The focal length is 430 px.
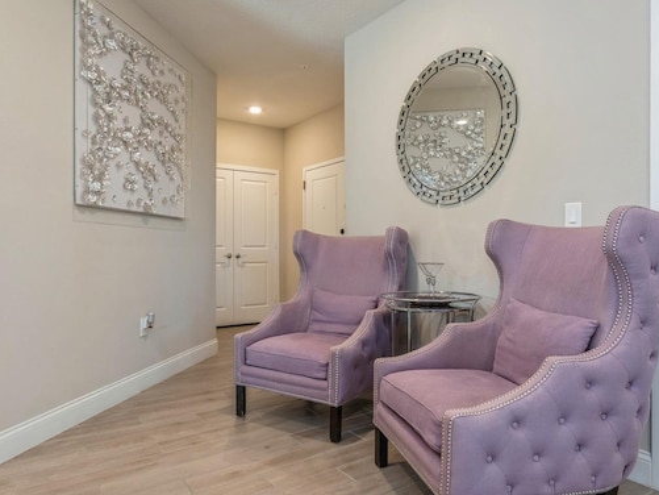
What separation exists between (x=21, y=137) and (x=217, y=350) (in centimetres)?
263

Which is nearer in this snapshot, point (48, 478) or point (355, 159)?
point (48, 478)

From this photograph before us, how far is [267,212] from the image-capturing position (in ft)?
19.6

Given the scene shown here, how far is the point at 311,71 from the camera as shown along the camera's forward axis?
4177 millimetres

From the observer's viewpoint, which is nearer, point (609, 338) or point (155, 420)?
point (609, 338)

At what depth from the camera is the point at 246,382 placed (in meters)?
2.51

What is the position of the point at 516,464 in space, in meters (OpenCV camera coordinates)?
(0.56, 0.65, 1.27)

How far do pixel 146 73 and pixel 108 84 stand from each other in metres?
0.45

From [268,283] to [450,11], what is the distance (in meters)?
4.16

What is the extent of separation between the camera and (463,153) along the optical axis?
100 inches

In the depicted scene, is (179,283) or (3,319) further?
(179,283)

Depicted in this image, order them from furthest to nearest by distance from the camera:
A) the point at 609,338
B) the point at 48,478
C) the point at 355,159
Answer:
the point at 355,159
the point at 48,478
the point at 609,338

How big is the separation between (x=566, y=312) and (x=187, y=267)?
9.67 feet

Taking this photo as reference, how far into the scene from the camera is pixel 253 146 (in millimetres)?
5872

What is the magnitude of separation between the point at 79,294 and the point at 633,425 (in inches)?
107

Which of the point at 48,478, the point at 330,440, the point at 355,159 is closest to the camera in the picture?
the point at 48,478

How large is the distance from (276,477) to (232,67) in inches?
140

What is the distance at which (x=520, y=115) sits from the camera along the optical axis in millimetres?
2243

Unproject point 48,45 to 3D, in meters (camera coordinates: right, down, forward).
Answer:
(-1.47, -1.05, 2.30)

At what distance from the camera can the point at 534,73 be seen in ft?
7.13

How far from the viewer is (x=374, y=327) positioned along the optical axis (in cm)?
242

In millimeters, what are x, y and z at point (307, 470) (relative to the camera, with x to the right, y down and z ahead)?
(-99, 995, 1892)

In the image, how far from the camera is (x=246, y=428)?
93.2 inches
